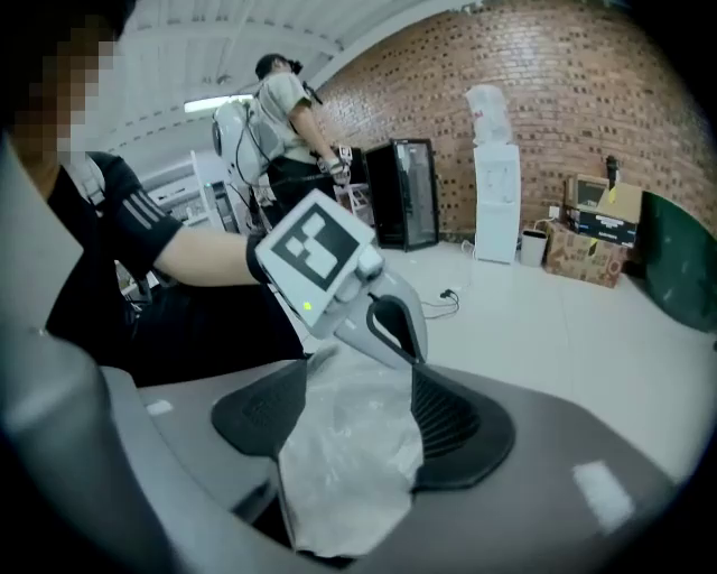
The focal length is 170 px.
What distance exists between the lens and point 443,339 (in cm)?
65.9

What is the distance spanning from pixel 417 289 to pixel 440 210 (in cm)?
108.1

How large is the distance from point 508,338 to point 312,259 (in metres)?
0.835

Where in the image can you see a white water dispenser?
(493,203)

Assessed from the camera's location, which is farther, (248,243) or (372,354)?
(248,243)

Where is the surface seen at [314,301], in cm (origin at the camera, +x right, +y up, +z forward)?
(-3.1, -1.4, 11.3)

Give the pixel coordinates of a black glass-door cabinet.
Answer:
(410, 209)

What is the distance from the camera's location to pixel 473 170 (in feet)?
3.874

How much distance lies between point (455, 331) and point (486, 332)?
14.1 centimetres

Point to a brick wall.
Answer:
(582, 90)

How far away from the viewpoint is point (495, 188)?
868 mm

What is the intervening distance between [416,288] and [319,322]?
0.981 meters

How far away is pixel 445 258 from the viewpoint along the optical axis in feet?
4.415

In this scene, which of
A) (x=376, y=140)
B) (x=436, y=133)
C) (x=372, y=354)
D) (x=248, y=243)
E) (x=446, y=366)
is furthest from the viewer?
(x=376, y=140)

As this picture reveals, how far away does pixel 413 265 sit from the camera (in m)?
1.350

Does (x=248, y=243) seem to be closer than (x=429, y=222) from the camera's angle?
Yes

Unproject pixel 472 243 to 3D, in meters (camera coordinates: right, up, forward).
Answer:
(1.116, 0.368, 1.473)

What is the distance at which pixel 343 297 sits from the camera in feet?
0.458

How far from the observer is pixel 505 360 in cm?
48.1

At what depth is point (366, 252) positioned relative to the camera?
139mm
